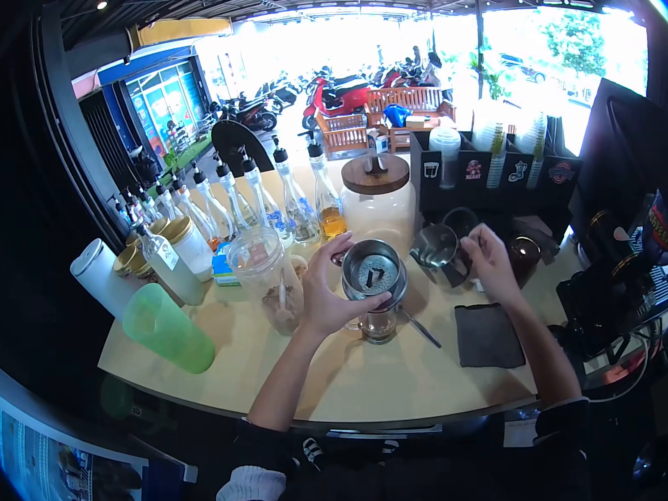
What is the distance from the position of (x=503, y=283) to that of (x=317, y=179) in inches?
16.42

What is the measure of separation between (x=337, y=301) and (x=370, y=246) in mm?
92

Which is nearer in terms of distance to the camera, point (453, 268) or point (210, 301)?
point (453, 268)

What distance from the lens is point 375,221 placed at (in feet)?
2.02

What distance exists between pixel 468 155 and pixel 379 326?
34.7 cm

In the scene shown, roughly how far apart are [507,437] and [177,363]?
3.667 ft

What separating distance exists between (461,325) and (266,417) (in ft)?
1.20

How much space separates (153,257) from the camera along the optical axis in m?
0.46

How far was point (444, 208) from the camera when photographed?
498mm

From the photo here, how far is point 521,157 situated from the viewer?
1.290 ft

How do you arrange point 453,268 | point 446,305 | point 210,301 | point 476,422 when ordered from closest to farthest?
1. point 453,268
2. point 446,305
3. point 210,301
4. point 476,422

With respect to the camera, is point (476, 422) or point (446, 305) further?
point (476, 422)

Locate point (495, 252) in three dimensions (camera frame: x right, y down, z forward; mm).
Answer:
(215, 1, 298)

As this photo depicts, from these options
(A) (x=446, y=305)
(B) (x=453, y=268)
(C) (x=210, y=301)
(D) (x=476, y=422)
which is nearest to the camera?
(B) (x=453, y=268)

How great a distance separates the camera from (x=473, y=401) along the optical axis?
1.338 feet

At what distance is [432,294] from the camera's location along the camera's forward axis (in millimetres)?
494

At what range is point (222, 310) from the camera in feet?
1.85

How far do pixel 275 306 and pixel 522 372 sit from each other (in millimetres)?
462

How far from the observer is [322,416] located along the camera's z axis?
1.216ft

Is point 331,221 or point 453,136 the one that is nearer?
point 453,136

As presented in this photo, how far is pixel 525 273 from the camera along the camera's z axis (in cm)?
39.9

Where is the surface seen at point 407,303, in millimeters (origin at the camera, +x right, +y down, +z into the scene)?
(145, 104, 494)

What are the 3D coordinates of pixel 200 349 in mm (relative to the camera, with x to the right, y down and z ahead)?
(-271, 197, 449)
